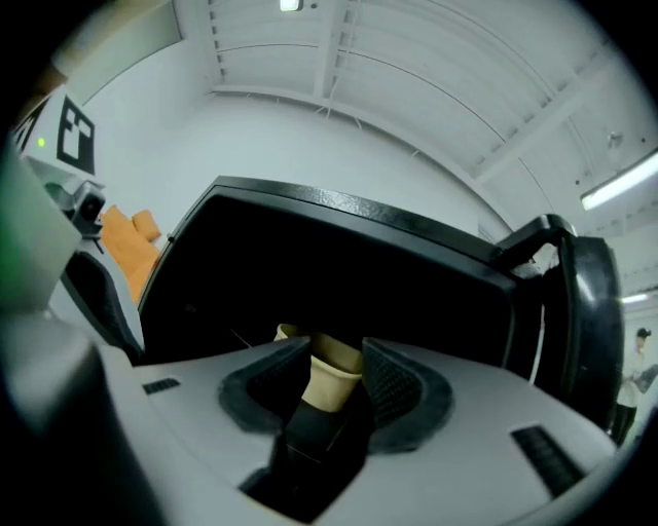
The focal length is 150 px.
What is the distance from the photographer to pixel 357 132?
4.306 ft

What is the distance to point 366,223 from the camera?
0.320 ft

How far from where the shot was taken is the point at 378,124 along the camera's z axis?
48.45 inches

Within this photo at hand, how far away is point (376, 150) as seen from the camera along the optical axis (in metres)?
1.271

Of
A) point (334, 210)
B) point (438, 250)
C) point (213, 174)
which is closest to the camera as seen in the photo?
point (438, 250)

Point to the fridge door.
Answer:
(584,309)

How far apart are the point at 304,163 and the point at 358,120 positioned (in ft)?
2.973

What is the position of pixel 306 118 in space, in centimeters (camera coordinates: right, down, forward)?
(-25.1, -147.6, 126.4)

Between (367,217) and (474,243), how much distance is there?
73 mm

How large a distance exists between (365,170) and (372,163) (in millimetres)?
125

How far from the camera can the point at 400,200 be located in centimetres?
115.1

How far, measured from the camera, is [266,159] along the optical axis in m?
1.047

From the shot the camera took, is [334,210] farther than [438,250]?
Yes

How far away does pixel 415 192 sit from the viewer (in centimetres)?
121.0

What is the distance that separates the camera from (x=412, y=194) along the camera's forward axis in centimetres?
119.7

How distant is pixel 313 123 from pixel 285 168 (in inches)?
28.64

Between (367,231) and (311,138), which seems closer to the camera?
(367,231)

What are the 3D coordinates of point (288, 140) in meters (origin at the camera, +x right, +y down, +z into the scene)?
(-0.375, -1.062, 1.136)
